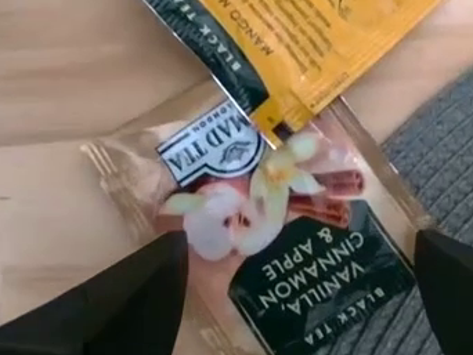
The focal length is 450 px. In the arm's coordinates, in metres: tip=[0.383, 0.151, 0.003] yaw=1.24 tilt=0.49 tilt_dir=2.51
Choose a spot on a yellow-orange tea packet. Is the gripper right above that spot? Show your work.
Yellow-orange tea packet: pixel (289, 0)
Spot straight below the gripper: (300, 252)
Gap right in the image ~ -0.004 m
Gap up in the image ~ 0.063 m
Image right, in the arm's axes = (cos(yaw), sin(yaw)) = (cos(1.24), sin(1.24)) = (0.325, 0.946)
Image up, in the arm's axes = (-sin(yaw), cos(yaw)) = (-0.946, 0.325)
Move = gap right * image right + gap up * image up = -0.004 * (0.325, 0.946) + 0.063 * (-0.946, 0.325) = (-0.061, 0.017) m
Target = tip + move = (0.383, 0.151) + (-0.061, 0.017) = (0.322, 0.168) m
Distance to move = sqrt((-0.061)**2 + 0.017**2) = 0.063 m
Lined up (within 0.02 m)? 0.063 >= 0.02, so no
